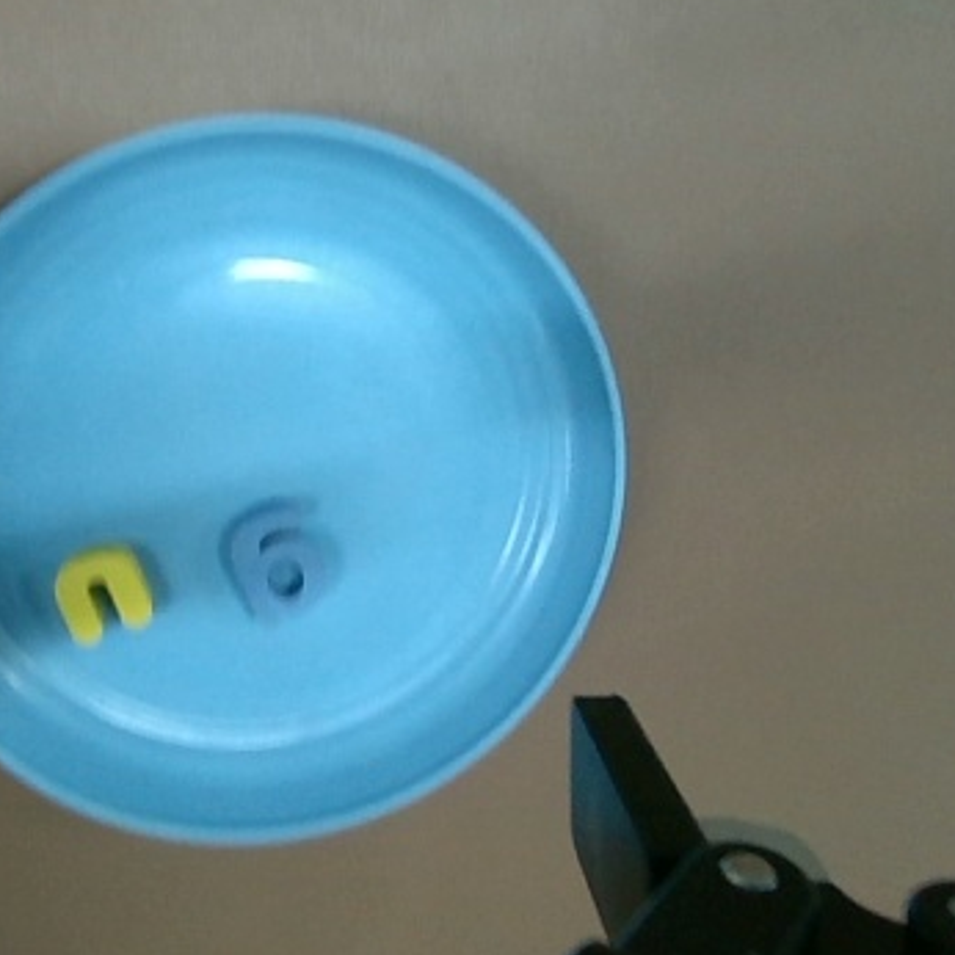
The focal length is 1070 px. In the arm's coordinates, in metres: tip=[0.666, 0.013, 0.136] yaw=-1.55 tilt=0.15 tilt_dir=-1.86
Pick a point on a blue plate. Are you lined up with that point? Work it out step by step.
Blue plate: at (258, 387)
Where the gripper would land: (212, 463)
Gap right in the image ~ 0.013 m
Gap up in the image ~ 0.021 m
Image right, in the arm's axes = (cos(yaw), sin(yaw)) = (cos(-1.55), sin(-1.55)) = (0.021, -1.000)
Image up, in the arm's axes = (-sin(yaw), cos(yaw)) = (1.000, 0.021)
Move = gap right * image right + gap up * image up = 0.013 * (0.021, -1.000) + 0.021 * (1.000, 0.021) = (0.021, -0.013) m
New position = tip + move = (0.666, 0.013) + (0.021, -0.013) = (0.687, 0.000) m
Length of the move = sqrt(0.021**2 + (-0.013)**2) = 0.025 m
Lined up (within 0.02 m)? 0.025 >= 0.02, so no
